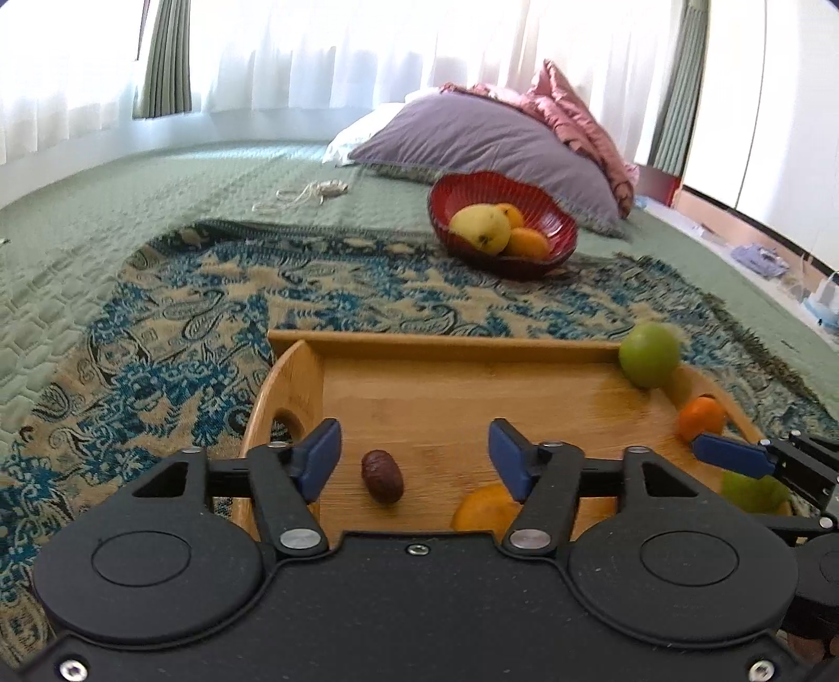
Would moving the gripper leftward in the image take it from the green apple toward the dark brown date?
yes

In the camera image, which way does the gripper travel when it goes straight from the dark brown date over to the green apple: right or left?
right

